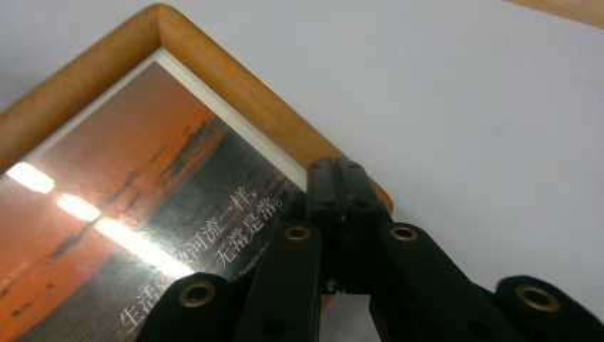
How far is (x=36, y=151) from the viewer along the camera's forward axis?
85mm

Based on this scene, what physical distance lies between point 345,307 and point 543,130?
14.9cm

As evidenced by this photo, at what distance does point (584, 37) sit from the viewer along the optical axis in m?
0.214

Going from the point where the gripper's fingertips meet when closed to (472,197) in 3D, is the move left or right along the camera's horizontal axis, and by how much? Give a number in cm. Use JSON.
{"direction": "right", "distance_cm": 7.6}

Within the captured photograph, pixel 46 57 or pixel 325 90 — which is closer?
pixel 325 90

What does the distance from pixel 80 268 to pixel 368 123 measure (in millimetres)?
149

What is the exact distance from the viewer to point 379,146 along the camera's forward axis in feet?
0.562

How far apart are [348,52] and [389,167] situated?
0.312 feet

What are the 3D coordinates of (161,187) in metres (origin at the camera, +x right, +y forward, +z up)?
(-0.039, 0.087, -0.005)

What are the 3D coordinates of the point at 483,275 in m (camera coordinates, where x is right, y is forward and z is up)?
(0.080, 0.134, -0.046)

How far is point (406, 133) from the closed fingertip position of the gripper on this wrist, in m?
0.085

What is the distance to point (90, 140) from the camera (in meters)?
0.087

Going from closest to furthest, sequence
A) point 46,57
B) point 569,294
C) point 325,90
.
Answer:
point 569,294 < point 325,90 < point 46,57

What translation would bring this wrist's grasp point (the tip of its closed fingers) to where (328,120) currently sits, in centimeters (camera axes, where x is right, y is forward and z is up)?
(0.7, 7.0, 3.6)

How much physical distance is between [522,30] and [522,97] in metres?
0.070

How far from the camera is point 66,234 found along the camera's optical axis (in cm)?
8.1

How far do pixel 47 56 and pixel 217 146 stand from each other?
0.717 ft

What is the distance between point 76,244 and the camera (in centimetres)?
8.1

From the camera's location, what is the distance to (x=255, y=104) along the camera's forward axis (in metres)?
0.095

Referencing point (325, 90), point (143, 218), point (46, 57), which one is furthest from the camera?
point (46, 57)

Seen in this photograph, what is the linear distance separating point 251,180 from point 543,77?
20.7 centimetres

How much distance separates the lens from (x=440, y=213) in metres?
0.150

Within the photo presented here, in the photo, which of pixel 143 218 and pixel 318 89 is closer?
pixel 143 218

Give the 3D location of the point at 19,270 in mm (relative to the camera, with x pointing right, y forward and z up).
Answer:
(-73, 79, -26)

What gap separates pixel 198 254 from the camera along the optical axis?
84mm

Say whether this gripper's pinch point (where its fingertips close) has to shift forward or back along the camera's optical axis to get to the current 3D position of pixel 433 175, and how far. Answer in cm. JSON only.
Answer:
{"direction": "forward", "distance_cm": 4.8}

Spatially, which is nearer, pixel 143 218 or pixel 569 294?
pixel 143 218
